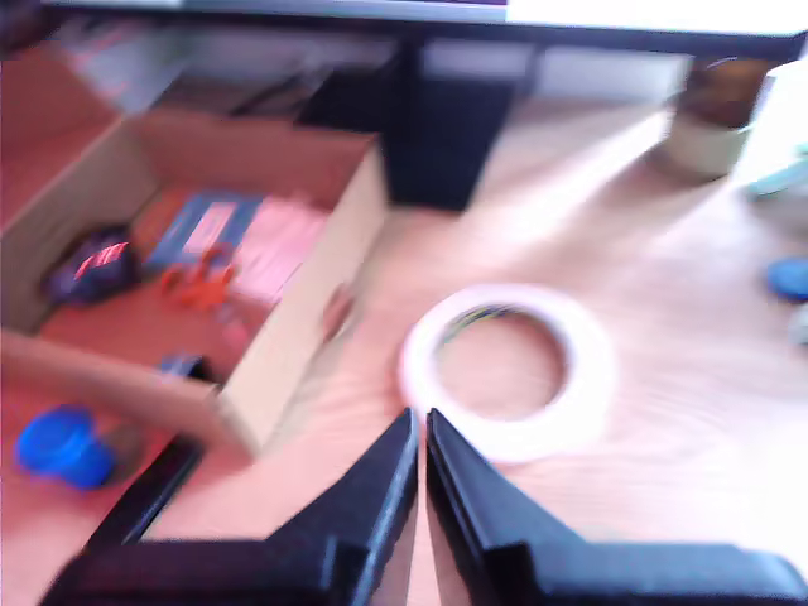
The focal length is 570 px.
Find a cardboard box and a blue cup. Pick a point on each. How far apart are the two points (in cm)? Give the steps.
Cardboard box: pixel (82, 164), depth ≈ 40.6 cm
Blue cup: pixel (57, 445), depth ≈ 29.0 cm
Offset in the image plane ≈ 17.7 cm
Depth offset = 40.6 - 29.0 = 11.6 cm
Straight-line distance = √(offset in the image plane² + depth offset²) = √(17.7² + 11.6²) = 21.2 cm
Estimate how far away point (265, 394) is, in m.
0.30
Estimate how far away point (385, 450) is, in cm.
10.7
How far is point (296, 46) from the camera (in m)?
0.55
